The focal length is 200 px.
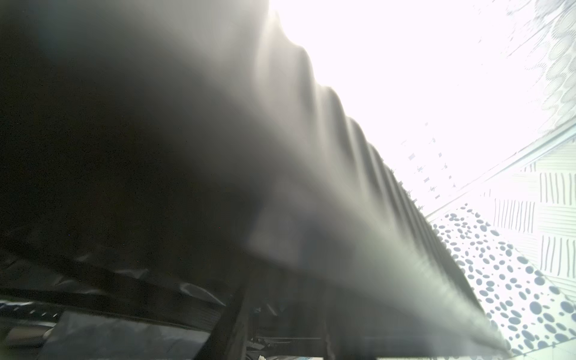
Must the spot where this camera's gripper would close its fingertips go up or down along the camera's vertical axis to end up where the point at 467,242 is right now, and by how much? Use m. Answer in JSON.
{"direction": "down", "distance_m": 0.133}

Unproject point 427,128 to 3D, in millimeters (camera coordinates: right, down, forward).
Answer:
(313, -98, 441)

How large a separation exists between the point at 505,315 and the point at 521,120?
43.9 centimetres

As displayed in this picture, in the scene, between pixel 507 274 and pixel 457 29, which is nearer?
pixel 457 29

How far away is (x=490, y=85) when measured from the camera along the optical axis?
1.332 ft

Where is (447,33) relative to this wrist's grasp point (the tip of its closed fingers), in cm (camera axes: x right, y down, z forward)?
(26.5, -26.9, 23.3)

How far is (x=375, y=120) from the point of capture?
401 mm

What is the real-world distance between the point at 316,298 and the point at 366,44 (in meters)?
0.35

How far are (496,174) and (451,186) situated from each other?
13.8cm

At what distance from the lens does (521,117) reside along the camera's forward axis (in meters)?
0.48

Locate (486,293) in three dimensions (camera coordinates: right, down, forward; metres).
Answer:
(0.520, 0.284, 0.520)

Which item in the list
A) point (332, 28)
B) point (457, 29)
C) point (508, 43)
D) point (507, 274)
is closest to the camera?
point (332, 28)

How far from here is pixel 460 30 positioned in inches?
12.99

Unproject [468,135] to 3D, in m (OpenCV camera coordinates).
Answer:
(0.436, -0.090, 0.478)

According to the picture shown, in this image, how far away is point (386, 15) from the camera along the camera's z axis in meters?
0.30

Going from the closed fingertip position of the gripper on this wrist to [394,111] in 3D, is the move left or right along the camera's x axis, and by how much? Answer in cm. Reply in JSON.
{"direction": "right", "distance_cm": 21.4}

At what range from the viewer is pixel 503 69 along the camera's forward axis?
0.39m

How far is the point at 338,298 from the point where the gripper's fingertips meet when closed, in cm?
18.2

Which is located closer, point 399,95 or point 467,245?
point 399,95

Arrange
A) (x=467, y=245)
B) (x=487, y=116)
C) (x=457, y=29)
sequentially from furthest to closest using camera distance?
(x=467, y=245)
(x=487, y=116)
(x=457, y=29)

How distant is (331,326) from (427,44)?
16.72 inches

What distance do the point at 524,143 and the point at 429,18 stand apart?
0.49 m

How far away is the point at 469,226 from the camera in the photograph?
0.60 metres

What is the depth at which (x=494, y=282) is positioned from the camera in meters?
0.52

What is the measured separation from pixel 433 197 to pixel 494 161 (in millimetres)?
176

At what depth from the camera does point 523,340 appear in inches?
17.66

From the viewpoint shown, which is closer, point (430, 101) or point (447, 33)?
point (447, 33)
